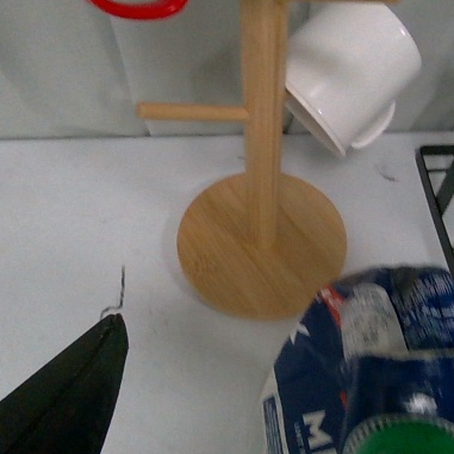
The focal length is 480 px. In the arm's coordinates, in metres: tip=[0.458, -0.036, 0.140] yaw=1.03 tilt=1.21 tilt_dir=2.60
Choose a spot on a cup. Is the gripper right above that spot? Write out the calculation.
Cup: at (354, 56)
Going straight down, the gripper lands at: (278, 449)
Offset right in the picture ≈ 0.036 m
Offset up in the picture ≈ 0.170 m
Picture right, in the arm's axes = (cos(yaw), sin(yaw)) = (cos(1.03), sin(1.03)) = (0.515, 0.857)
Picture up, in the arm's axes = (-sin(yaw), cos(yaw)) = (-0.857, 0.515)
Move = offset right * picture right + offset up * picture up = 0.036 * (0.515, 0.857) + 0.170 * (-0.857, 0.515) = (-0.127, 0.118) m
Goal = tip + move = (0.458, -0.036) + (-0.127, 0.118) = (0.331, 0.082) m
Distance to move = sqrt((-0.127)^2 + 0.118^2) = 0.173 m
Lined up (within 0.02 m)? 0.173 >= 0.02, so no
